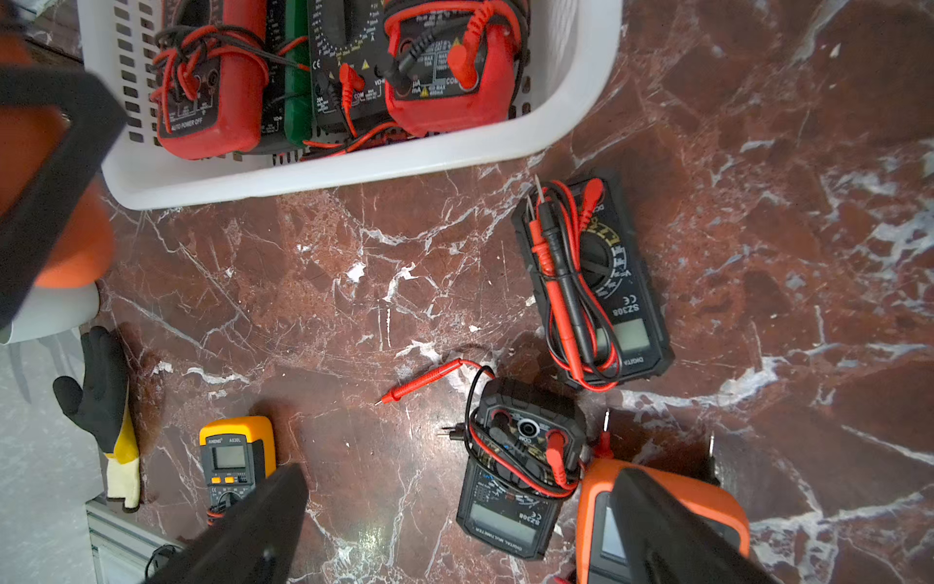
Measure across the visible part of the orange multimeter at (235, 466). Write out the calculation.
True span ≈ 7.4 cm
Opposite edges: (203, 470), (275, 462)
Apparent span = sqrt((275 - 203)^2 + (470 - 462)^2) = 72 px
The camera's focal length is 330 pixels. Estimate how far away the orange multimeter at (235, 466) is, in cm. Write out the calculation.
Depth = focal length * true span / apparent span = 330 * 7.4 / 72 = 33.9 cm
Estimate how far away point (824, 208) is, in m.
0.17
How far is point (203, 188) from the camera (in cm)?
20.3
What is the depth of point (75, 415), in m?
0.46
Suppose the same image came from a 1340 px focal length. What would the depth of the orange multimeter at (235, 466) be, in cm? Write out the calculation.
Depth = focal length * true span / apparent span = 1340 * 7.4 / 72 = 137.7 cm
